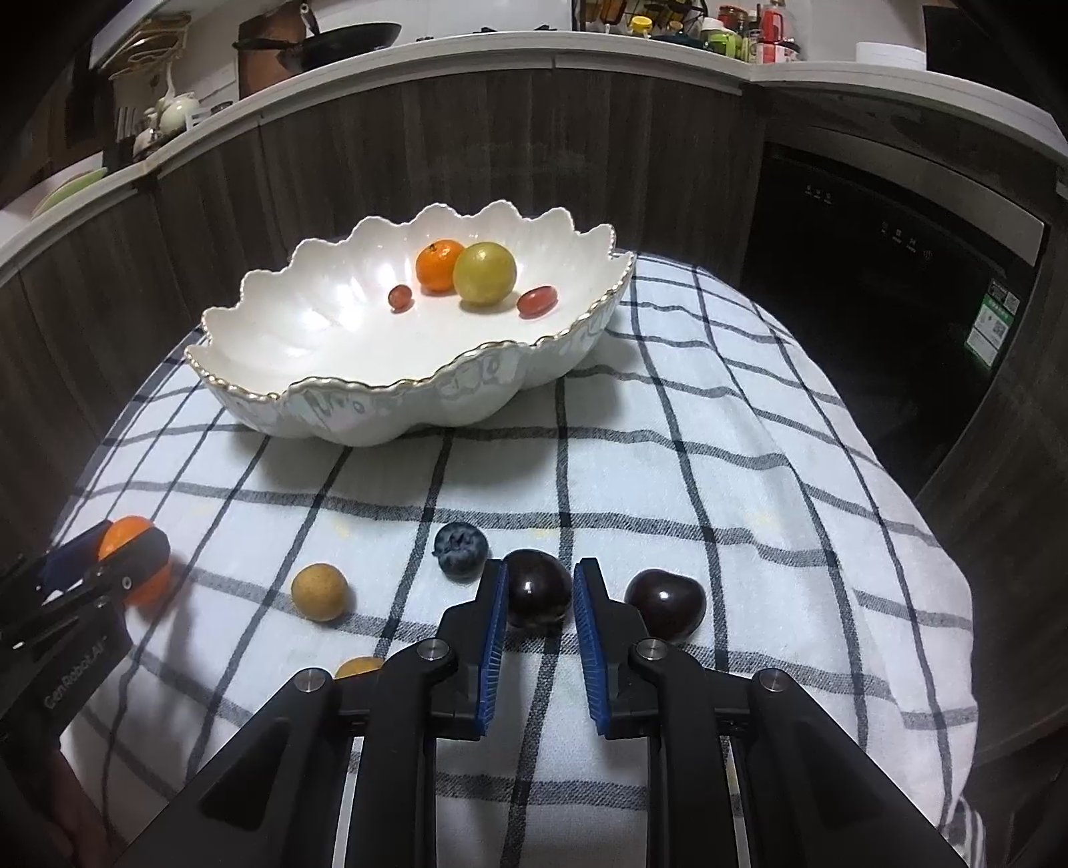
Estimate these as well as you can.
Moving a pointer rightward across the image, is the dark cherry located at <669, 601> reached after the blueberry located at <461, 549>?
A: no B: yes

B

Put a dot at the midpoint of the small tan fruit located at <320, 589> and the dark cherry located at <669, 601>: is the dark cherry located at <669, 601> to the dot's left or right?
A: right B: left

A

